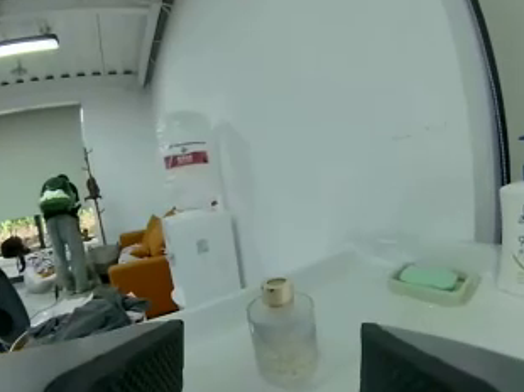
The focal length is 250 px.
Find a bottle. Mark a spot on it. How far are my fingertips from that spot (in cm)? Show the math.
Where the fingertips would meet: pixel (253, 320), depth ~ 10.7 cm
Bottle: pixel (281, 333), depth ~ 22.7 cm
Forward = object depth - fingertip depth = 22.7 - 10.7 = 12.0 cm
Right of the fingertips ~ 1.9 cm
Down from the fingertips ~ 7.4 cm
Distance = sqrt(forward**2 + right**2 + down**2) = sqrt(12.0**2 + 1.9**2 + 7.4**2) = 14.2 cm
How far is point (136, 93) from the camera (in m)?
3.750
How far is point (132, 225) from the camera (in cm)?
372.6
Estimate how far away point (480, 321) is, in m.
0.254
